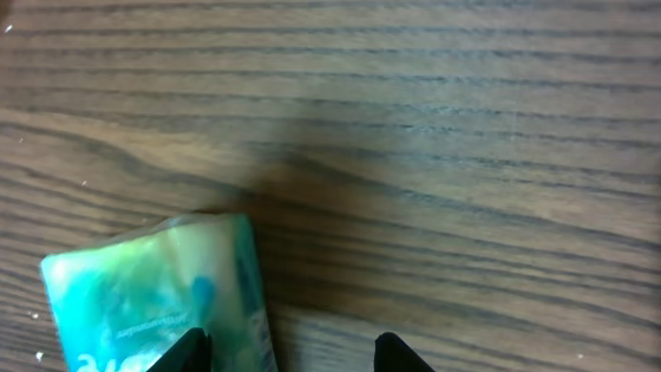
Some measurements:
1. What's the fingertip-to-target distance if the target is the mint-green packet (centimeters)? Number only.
4.1
